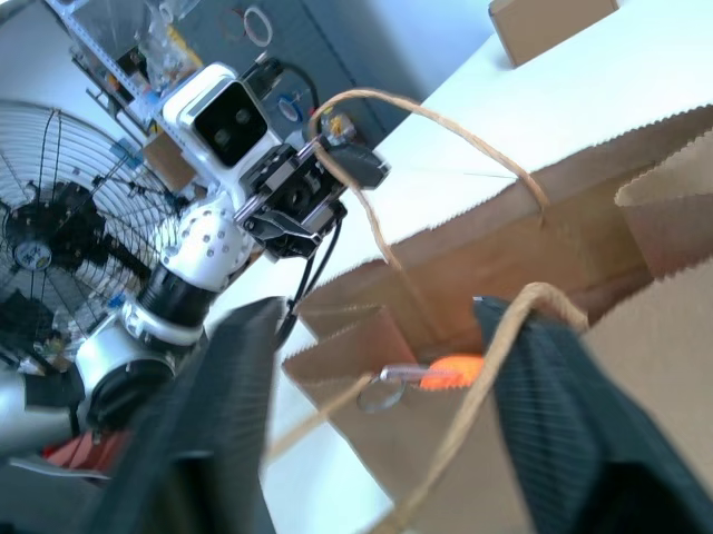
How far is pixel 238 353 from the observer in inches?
3.04

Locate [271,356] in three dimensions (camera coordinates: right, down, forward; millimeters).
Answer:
(-16, 19, 89)

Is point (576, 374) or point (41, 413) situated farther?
point (41, 413)

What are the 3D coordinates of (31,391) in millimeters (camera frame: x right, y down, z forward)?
(-233, 94, 320)

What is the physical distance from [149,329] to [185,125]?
0.546 feet

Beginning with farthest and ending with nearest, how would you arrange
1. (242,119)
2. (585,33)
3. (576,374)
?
(585,33)
(242,119)
(576,374)

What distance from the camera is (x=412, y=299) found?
291mm

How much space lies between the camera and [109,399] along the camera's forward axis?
0.32m

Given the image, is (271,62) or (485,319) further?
(271,62)

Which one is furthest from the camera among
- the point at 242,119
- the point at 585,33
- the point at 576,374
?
the point at 585,33

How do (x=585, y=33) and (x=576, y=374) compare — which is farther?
(x=585, y=33)

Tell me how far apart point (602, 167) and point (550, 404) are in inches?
7.83

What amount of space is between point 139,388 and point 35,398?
0.07 m

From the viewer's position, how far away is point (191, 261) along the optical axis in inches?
12.81

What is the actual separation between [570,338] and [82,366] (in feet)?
1.15

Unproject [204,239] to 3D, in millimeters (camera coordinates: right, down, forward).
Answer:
(-105, -17, 322)

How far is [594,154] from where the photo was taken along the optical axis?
0.739 ft

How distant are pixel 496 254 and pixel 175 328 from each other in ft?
0.80

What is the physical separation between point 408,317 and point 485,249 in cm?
6.9

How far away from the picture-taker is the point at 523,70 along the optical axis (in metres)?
0.69

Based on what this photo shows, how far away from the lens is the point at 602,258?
9.72 inches

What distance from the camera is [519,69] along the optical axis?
0.70 m

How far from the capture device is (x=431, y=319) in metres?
0.30
